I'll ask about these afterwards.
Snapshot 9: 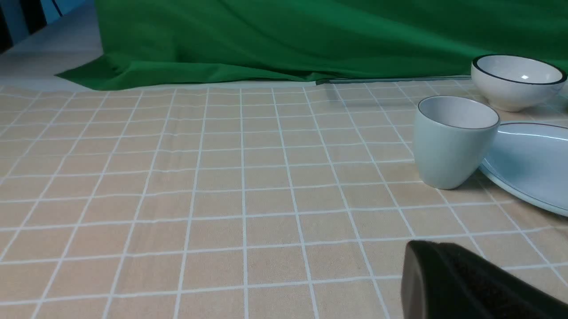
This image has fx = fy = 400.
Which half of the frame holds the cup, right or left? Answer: Right
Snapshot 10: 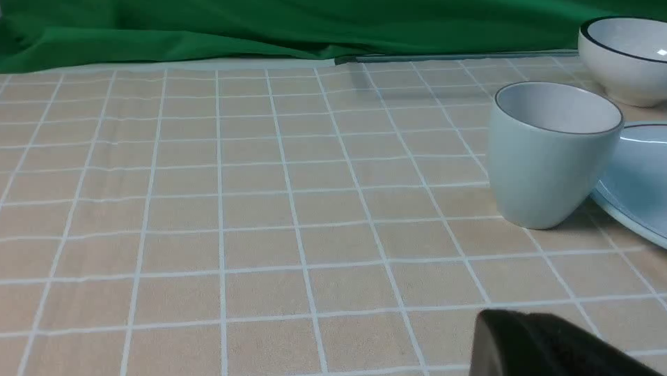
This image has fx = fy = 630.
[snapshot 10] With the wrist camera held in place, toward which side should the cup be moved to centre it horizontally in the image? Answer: Left
